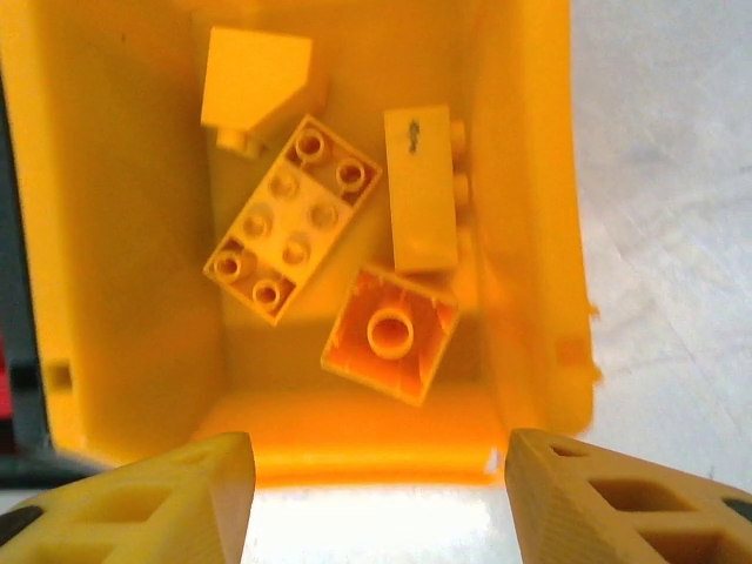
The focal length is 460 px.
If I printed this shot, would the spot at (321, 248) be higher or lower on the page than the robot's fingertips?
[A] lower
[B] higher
B

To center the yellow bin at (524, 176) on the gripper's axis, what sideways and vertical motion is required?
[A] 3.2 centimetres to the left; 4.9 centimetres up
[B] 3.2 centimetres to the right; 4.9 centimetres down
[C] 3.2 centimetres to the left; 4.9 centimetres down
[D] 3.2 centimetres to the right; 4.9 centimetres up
D

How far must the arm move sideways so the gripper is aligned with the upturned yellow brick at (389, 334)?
0.4 centimetres to the right

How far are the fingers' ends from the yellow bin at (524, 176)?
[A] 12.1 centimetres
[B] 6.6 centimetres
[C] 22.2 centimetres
B

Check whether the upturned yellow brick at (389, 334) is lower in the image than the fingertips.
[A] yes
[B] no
B

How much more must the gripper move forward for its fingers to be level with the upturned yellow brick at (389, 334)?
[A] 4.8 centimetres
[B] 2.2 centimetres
A

